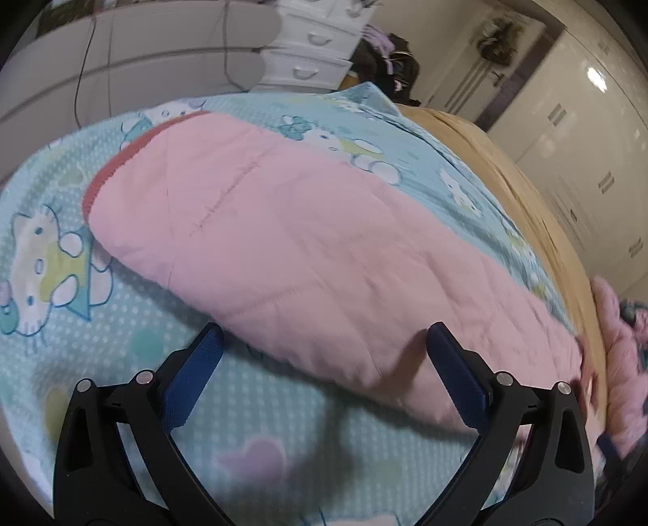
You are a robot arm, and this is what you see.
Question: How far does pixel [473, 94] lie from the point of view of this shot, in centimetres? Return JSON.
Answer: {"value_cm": 189.3}

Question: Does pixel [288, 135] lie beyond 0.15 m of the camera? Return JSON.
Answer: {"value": true}

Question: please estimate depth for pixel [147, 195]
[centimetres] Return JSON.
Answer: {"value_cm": 10.5}

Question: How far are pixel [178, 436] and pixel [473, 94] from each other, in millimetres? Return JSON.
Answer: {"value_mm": 3090}

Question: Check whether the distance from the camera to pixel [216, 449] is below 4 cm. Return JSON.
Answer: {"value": false}

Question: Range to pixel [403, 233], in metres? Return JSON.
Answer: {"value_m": 0.153}

